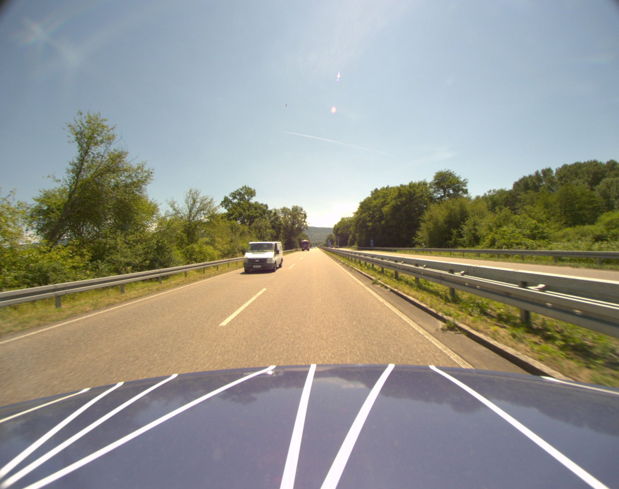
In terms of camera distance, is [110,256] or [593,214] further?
[593,214]

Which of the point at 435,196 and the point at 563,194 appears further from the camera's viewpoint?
the point at 563,194

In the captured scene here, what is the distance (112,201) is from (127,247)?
3921 millimetres

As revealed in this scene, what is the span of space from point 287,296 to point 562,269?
46.0 feet

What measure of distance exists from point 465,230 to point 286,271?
78.0 ft

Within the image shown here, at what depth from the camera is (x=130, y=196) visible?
16.6m

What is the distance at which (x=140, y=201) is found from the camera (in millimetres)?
15674

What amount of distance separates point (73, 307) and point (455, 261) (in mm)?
21876

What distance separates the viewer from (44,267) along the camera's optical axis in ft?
27.9

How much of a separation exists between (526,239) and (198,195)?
97.0 ft

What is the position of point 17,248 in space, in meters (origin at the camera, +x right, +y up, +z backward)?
(-10.43, -0.15, -8.44)

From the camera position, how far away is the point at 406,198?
47.0m

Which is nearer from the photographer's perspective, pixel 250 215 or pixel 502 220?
pixel 502 220

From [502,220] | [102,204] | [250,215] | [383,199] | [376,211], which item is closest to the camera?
[102,204]

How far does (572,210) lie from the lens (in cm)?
6107

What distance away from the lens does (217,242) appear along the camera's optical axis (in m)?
24.0

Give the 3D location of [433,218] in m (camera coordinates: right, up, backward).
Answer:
(18.54, 3.86, -34.32)

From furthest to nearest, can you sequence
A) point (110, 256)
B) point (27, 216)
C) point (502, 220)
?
1. point (502, 220)
2. point (110, 256)
3. point (27, 216)

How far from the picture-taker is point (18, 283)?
8.35 m

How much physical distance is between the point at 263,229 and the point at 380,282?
42229 mm

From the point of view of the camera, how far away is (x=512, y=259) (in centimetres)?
1557

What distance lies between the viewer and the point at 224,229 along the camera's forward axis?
2995cm

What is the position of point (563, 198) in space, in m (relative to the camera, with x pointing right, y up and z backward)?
(71.48, 13.04, -63.91)
